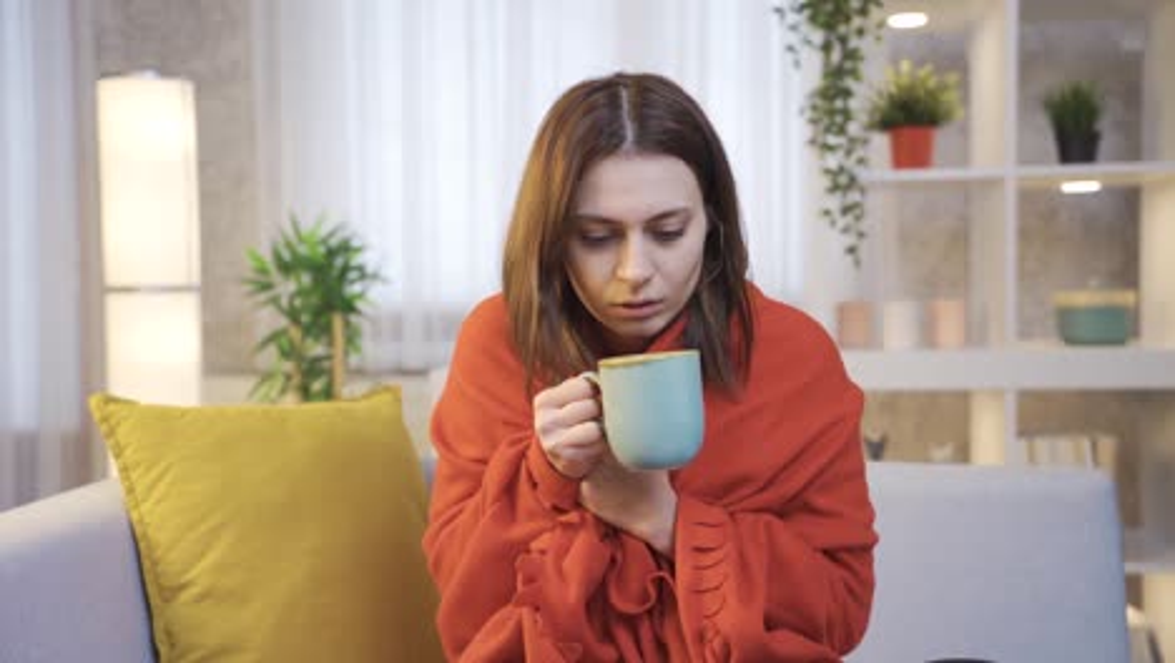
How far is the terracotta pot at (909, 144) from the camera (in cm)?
281.2
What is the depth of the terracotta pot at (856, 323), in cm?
283.6
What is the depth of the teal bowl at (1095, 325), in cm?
270.1
